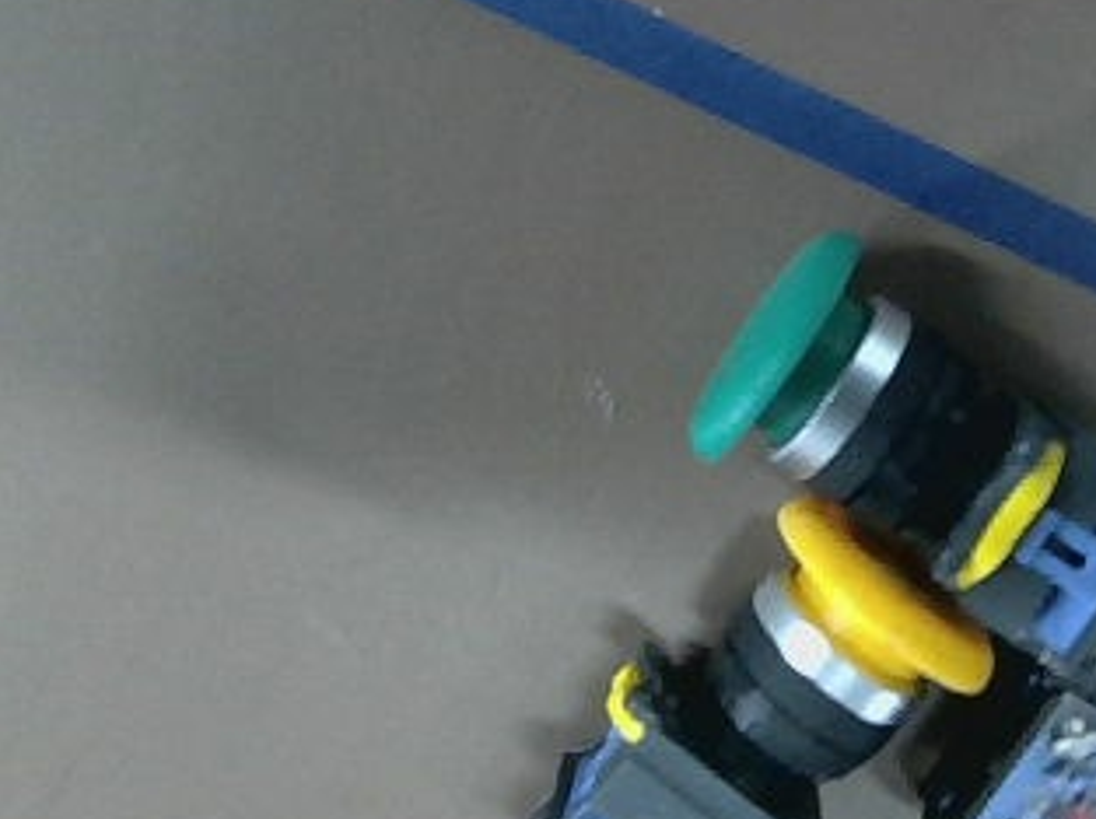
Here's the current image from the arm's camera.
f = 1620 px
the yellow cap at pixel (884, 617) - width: 1.4 cm.
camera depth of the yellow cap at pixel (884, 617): 22.2 cm.
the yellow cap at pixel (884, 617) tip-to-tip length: 3.4 cm.
